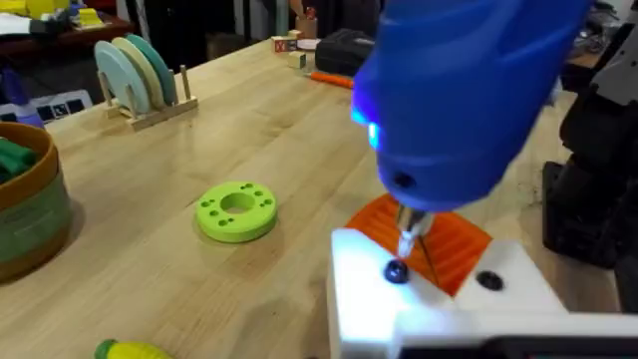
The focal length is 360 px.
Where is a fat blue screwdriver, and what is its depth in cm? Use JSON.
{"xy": [469, 90], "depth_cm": 9.7}
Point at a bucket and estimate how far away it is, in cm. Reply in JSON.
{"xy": [29, 215], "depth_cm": 31.4}
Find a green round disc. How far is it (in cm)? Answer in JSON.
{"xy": [237, 210], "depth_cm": 42.3}
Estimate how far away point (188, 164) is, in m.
0.499
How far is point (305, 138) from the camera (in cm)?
57.8
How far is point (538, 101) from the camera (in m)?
0.103
